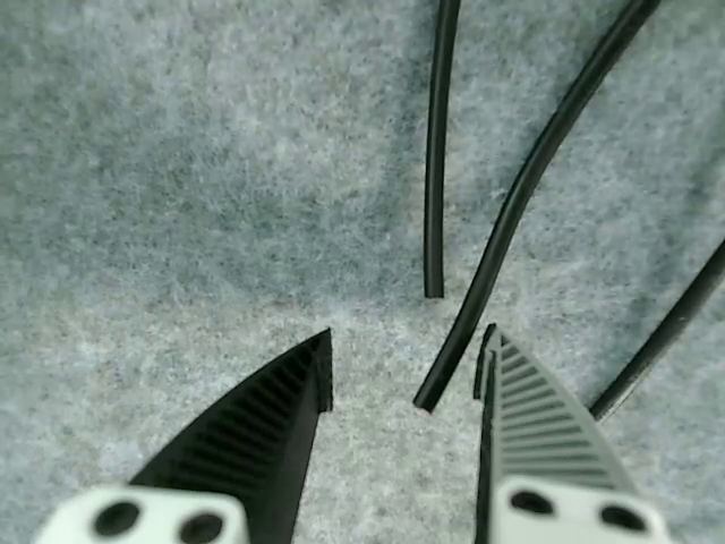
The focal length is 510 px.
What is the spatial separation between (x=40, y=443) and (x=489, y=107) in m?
0.16

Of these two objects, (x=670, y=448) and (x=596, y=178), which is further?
(x=670, y=448)

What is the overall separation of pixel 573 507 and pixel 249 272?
0.307 ft

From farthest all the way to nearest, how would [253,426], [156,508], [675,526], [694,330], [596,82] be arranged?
[675,526] > [694,330] > [596,82] > [253,426] > [156,508]

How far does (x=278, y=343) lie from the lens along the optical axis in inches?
5.55

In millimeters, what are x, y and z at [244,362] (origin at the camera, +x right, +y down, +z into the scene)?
(-33, 25, 143)

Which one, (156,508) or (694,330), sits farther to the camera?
(694,330)

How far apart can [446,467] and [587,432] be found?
0.246 ft

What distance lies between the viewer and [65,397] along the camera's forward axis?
14.9cm

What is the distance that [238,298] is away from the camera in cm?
13.7

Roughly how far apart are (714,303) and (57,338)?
177 mm

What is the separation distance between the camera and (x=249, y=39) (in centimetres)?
11.7

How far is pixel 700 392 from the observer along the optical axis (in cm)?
14.1

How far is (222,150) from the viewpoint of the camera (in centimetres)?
12.5

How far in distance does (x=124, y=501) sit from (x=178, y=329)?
0.07 m

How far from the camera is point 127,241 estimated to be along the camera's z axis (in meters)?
0.13

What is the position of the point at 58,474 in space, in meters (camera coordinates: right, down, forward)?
(-0.093, 0.062, 0.158)

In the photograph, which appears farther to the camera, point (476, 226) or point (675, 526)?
point (675, 526)

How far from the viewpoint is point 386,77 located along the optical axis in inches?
4.66

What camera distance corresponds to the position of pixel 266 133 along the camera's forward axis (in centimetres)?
12.3

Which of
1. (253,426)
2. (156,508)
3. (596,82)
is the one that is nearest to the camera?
(156,508)

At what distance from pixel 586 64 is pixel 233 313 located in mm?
105

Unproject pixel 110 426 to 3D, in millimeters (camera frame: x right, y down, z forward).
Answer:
(-74, 46, 152)
